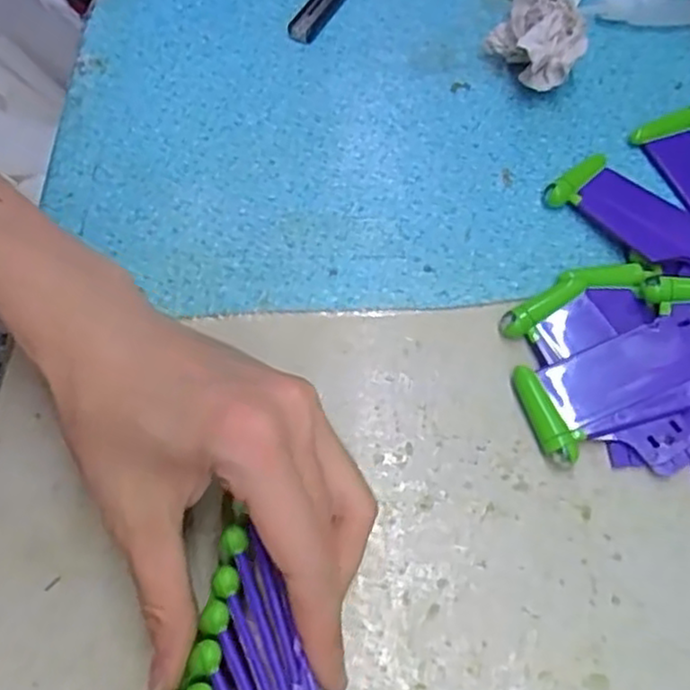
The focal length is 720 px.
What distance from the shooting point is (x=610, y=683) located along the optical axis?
266 mm

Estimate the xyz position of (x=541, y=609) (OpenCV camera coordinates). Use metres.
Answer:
(0.073, 0.097, 0.275)

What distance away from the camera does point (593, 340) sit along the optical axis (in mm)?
310

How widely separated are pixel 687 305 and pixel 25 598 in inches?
11.27

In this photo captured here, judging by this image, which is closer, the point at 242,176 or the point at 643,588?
the point at 643,588

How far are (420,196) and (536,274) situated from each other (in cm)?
6.8

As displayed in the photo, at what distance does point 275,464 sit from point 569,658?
13.5cm

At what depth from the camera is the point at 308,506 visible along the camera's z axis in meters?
0.230

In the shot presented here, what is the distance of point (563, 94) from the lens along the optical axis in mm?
380

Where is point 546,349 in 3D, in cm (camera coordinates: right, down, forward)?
(8.8, 0.2, 31.1)

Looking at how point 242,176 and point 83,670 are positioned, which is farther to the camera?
point 242,176

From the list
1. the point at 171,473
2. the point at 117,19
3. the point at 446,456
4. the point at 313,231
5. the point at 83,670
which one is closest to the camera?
the point at 171,473

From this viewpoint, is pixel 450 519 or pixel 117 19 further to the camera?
pixel 117 19

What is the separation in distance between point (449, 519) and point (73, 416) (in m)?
0.145

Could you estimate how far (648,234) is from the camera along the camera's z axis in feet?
1.097

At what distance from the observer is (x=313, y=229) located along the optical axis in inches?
13.45

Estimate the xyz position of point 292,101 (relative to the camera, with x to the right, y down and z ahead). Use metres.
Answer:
(-0.028, -0.128, 0.372)

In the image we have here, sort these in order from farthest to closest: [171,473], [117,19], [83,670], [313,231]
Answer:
[117,19], [313,231], [83,670], [171,473]

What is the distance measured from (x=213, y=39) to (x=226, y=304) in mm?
165

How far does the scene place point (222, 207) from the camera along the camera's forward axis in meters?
0.342

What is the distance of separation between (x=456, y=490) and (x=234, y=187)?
0.176 meters

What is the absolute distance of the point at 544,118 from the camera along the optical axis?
0.375 metres

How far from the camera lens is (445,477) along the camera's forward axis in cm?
29.5
